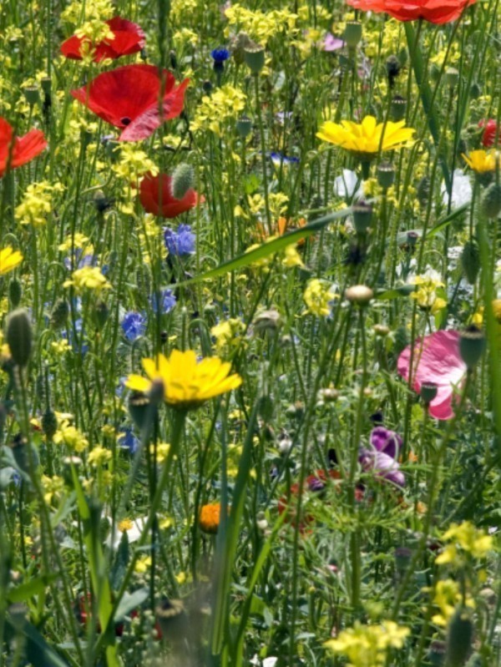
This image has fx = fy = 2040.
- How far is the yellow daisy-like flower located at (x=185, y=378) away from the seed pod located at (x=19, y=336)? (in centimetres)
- ~6.9 centimetres
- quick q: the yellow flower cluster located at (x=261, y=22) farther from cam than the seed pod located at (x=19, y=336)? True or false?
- true
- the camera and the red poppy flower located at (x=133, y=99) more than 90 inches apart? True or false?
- false
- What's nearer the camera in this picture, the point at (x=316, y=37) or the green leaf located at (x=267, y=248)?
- the green leaf located at (x=267, y=248)
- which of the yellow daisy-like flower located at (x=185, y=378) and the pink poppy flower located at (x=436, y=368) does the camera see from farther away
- the pink poppy flower
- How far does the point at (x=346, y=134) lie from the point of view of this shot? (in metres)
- ~1.036 metres
